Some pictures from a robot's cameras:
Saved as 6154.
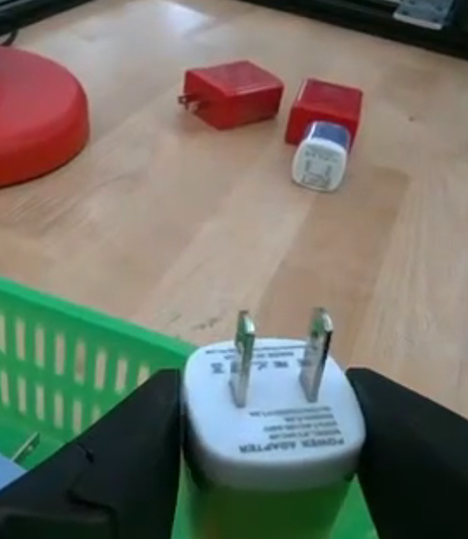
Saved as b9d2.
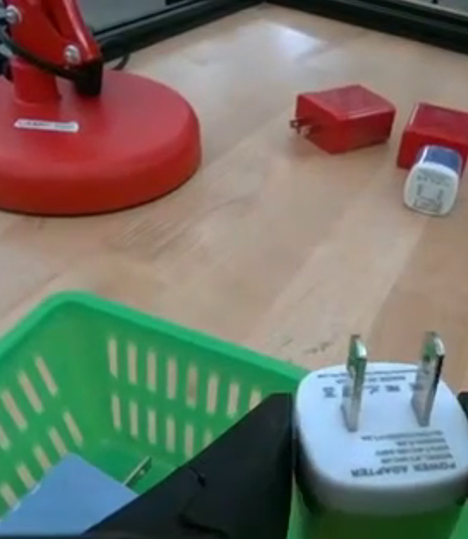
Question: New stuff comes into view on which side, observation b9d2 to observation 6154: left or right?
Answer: right

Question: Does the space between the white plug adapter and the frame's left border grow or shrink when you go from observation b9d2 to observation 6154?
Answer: shrink

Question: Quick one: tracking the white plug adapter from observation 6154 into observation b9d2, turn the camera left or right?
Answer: right

